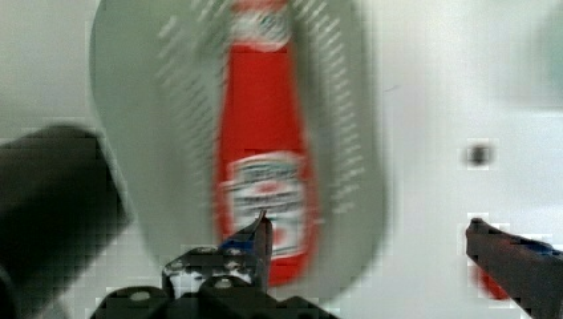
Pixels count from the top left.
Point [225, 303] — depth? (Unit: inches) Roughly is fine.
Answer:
4 in
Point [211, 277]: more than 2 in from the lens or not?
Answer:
yes
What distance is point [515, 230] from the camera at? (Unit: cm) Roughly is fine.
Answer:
30 cm
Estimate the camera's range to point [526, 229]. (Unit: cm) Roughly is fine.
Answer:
30 cm
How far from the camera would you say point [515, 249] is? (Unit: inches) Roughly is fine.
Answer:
5 in
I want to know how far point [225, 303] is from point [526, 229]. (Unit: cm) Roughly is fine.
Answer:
28 cm
